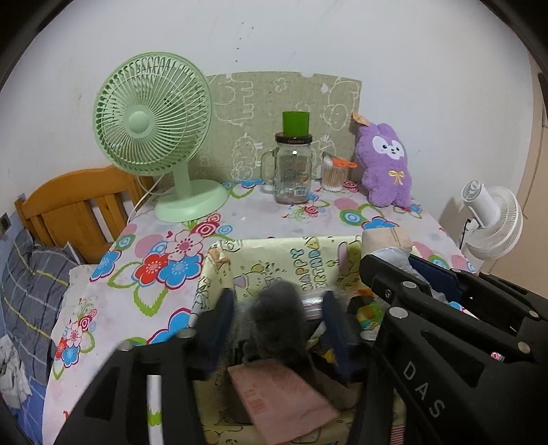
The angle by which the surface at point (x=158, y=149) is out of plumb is 18°.
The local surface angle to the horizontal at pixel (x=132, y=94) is 83°.
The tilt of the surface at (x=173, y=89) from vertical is 1°.
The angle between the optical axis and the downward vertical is 56°.
